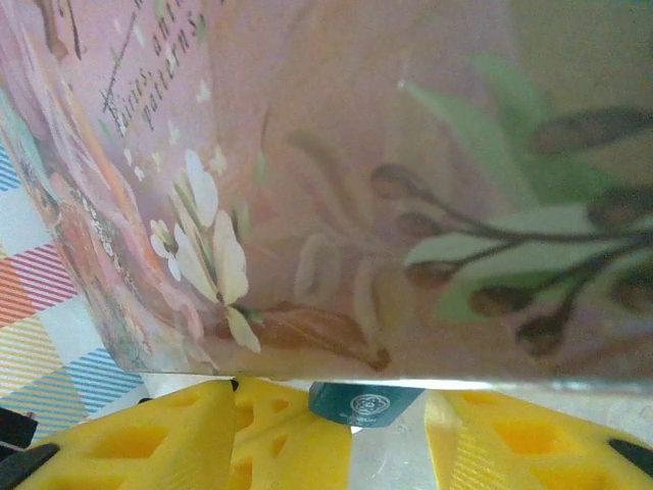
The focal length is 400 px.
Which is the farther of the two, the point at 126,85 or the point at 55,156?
the point at 55,156

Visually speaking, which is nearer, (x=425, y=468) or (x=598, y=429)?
(x=598, y=429)

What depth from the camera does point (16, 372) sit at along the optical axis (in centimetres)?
55.0

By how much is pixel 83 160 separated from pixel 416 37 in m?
0.09

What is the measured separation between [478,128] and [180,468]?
6.1cm

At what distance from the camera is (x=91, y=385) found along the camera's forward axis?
60.7cm

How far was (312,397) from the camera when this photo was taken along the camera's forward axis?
11.3 centimetres

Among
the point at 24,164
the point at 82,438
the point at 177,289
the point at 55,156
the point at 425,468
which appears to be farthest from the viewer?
the point at 425,468

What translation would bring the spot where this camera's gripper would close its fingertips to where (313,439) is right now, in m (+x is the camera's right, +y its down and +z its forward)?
(-0.004, 0.018, 0.017)

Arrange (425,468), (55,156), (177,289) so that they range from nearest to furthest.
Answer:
(177,289), (55,156), (425,468)

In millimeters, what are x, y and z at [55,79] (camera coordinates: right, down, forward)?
(-59, -37, 88)

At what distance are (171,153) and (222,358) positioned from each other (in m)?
0.04

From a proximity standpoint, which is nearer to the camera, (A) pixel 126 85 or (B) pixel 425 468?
(A) pixel 126 85

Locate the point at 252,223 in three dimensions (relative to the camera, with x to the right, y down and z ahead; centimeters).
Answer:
(-0.9, -0.3, 5.5)

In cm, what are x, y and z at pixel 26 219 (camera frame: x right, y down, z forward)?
(-42.5, -3.8, 57.1)

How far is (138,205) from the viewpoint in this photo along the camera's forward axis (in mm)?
84

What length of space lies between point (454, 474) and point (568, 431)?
20mm

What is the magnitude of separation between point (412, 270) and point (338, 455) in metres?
0.09

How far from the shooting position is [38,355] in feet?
1.86

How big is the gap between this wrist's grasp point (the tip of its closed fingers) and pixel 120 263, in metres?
0.07

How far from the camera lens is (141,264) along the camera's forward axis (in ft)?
0.32

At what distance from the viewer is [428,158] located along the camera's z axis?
0.03 m

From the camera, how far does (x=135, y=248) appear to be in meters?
0.10

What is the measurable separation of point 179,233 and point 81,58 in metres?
0.04

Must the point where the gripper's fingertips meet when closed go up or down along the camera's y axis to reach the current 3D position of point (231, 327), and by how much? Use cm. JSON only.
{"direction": "up", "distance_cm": 2.1}

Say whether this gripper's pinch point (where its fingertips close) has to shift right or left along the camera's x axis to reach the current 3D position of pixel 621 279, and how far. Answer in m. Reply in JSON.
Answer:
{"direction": "right", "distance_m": 0.020}

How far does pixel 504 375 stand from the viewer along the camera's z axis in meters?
0.03
